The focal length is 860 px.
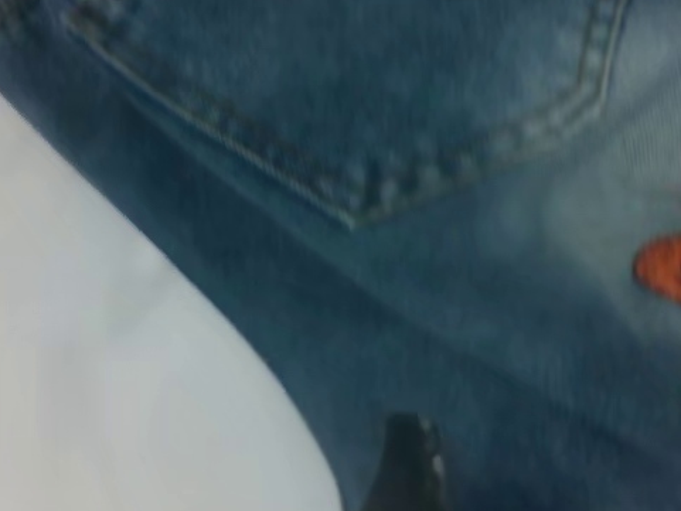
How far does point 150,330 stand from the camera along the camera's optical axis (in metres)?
0.256

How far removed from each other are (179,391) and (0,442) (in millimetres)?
59

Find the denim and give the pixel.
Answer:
(435,106)

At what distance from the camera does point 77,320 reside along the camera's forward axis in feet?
0.863

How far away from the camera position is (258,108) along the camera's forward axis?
22.6 centimetres

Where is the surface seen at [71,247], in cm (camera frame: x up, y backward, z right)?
(0.3, -26.6, -8.3)

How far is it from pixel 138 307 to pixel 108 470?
1.89 inches

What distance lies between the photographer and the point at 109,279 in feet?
0.857

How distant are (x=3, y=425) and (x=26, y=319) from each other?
32mm

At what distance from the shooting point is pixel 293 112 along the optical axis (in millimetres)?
222

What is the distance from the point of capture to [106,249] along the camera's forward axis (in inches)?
10.33

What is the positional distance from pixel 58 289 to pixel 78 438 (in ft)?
0.149

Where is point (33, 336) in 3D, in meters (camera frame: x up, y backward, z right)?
(-0.025, -0.266, -0.094)

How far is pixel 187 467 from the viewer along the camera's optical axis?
0.815 ft

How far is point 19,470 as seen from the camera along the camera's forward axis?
0.855 feet
